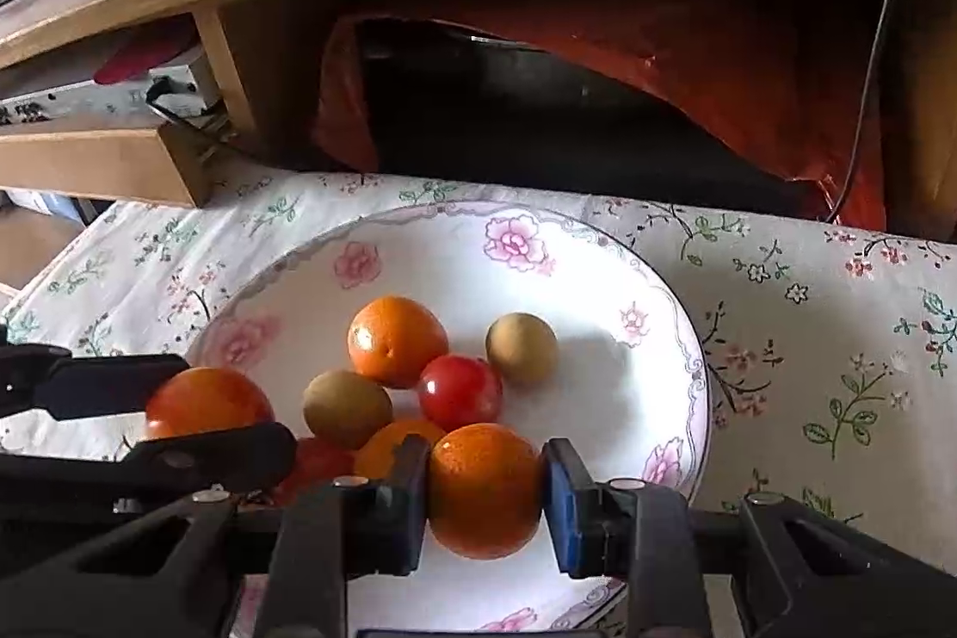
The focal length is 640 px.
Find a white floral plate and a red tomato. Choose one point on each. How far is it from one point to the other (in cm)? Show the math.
White floral plate: pixel (630, 395), depth ≈ 20.3 cm
Red tomato: pixel (458, 391), depth ≈ 20.0 cm
Offset in the image plane ≈ 5.6 cm
Depth offset = 20.3 - 20.0 = 0.3 cm
Total distance = √(offset in the image plane² + depth offset²) = √(5.6² + 0.3²) = 5.6 cm
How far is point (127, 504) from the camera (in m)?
0.111
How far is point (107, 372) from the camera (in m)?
0.172
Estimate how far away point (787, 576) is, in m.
0.065
